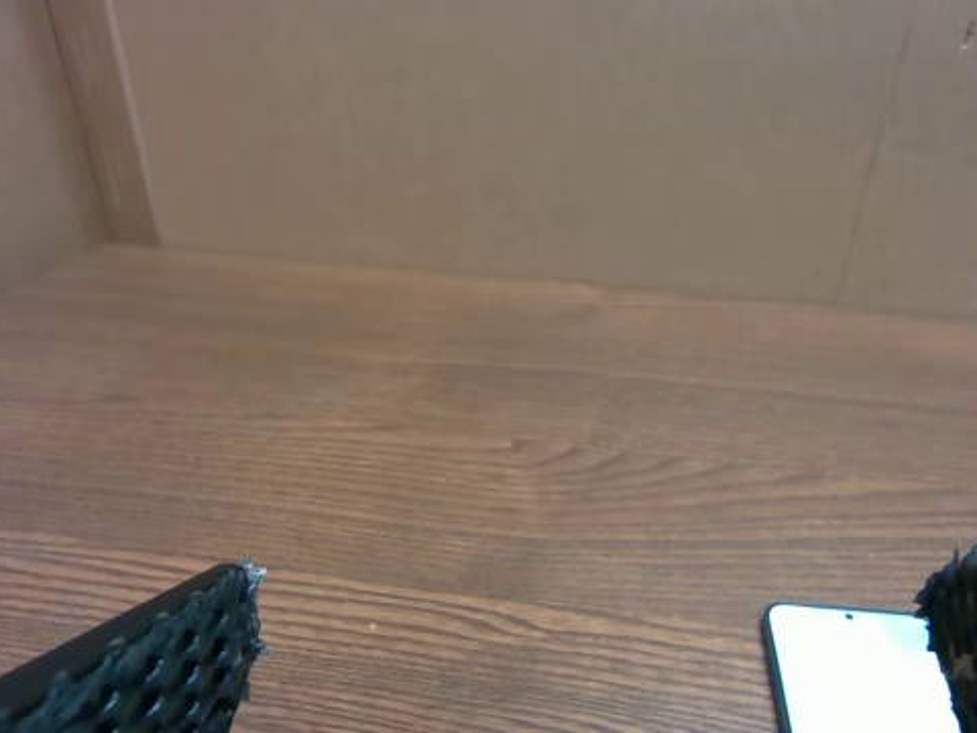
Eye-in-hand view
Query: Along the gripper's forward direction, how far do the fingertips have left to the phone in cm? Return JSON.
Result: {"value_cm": 11.6}
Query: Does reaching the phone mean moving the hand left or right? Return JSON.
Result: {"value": "right"}
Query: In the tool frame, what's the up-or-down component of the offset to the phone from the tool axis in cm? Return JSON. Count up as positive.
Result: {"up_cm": -16.3}
